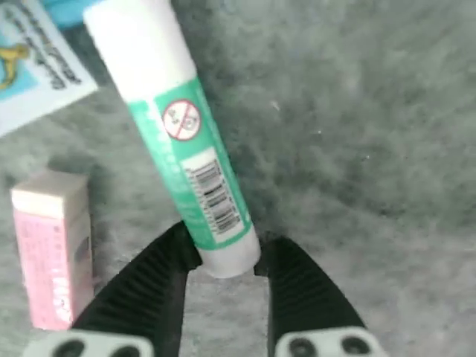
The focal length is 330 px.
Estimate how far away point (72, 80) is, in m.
0.085
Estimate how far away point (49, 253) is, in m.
0.105
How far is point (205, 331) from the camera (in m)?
0.143
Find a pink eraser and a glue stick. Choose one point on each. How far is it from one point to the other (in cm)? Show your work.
Pink eraser: pixel (52, 253), depth ≈ 10.5 cm
Glue stick: pixel (185, 134), depth ≈ 8.8 cm
Offset across the image ≈ 5.7 cm
Depth offset = 10.5 − 8.8 = 1.7 cm
Total distance = √(offset across the image² + depth offset²) = √(5.7² + 1.7²) = 5.9 cm
